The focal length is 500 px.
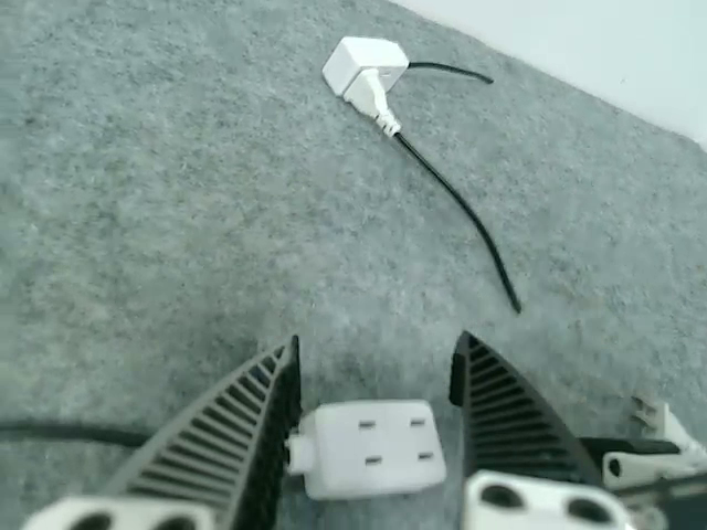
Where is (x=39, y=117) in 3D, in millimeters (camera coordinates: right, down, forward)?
(-123, -58, 196)

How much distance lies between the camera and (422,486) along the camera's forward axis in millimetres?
176

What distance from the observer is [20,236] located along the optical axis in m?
0.17

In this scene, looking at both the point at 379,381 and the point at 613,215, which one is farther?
the point at 613,215

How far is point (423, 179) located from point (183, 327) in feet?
0.59

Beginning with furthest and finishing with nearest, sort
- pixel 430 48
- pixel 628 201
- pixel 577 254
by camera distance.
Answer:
1. pixel 628 201
2. pixel 430 48
3. pixel 577 254

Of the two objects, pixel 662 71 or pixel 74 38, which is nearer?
pixel 74 38

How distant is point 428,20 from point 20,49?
329mm

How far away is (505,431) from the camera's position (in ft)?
0.31

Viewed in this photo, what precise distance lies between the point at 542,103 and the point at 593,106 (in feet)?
0.35

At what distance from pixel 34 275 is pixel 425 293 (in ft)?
0.55

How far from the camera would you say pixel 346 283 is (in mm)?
231

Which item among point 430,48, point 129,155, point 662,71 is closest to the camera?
point 129,155

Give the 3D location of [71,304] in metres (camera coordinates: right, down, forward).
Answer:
(-0.093, 0.013, 0.166)

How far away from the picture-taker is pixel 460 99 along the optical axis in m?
0.39

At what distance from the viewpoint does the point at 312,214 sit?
9.56 inches

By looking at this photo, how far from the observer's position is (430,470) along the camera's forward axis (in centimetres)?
17.9

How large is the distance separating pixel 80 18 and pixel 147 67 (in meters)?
0.04

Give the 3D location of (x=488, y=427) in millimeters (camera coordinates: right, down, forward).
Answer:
(27, 32, 98)

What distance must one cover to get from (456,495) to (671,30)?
53.3 cm

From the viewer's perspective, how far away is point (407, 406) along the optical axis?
7.40 inches

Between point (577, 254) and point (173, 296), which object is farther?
point (577, 254)

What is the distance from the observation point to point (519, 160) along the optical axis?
0.38 m
